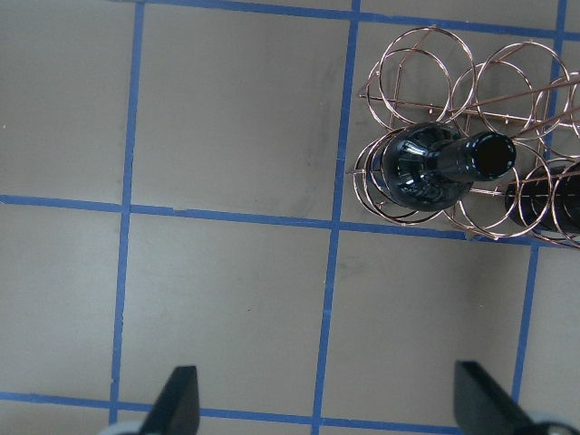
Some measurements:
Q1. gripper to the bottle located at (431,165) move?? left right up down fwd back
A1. right: 0.088 m; up: 0.079 m; forward: 0.151 m

